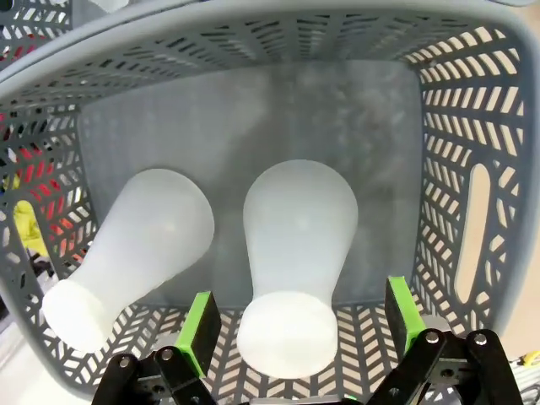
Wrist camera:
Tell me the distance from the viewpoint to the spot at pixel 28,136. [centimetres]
I'd estimate 17.4 centimetres.
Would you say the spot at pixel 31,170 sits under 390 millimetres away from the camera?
Yep
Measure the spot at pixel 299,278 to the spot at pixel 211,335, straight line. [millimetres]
Best guess: 46 millimetres.
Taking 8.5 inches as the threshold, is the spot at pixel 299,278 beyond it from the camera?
Nope
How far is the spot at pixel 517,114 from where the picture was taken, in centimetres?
Approximately 9.4 centimetres.
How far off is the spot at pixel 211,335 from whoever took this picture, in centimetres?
Looks like 12.4 centimetres.
